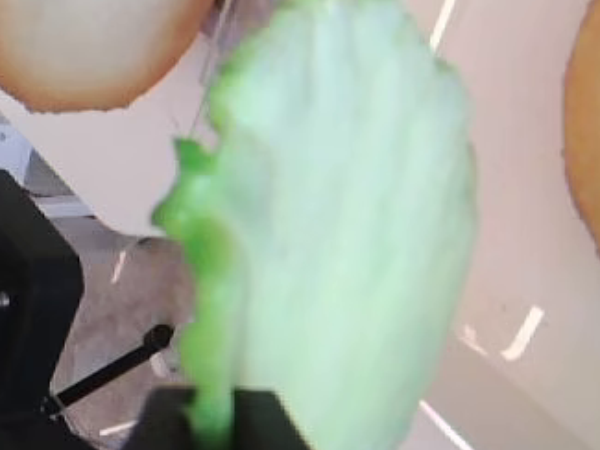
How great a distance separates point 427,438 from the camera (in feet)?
0.86

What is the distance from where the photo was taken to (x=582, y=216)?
213 mm

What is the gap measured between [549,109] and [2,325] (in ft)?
0.89

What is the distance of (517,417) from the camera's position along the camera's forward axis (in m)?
0.24

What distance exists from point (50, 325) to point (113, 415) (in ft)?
5.21

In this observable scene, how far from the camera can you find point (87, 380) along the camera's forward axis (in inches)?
65.12

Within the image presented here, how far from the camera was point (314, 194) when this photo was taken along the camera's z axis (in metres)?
0.14

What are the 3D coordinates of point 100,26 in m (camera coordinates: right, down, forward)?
(-0.061, -0.061, 0.277)

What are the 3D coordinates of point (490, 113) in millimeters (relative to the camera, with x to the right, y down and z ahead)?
(50, -29, 246)

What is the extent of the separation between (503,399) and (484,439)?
16mm

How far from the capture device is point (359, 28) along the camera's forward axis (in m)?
0.14

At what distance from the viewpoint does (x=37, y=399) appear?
0.42 meters

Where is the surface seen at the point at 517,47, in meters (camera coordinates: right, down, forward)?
(0.055, -0.045, 0.240)

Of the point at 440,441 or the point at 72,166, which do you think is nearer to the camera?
the point at 440,441

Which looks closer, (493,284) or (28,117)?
(493,284)

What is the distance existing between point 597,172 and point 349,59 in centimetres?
9.0

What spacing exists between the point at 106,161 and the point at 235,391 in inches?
10.36

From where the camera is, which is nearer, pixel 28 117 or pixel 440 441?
pixel 440 441

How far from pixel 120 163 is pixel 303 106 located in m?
0.24

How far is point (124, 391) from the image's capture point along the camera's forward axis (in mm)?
1898

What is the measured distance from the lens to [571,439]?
23.3 cm
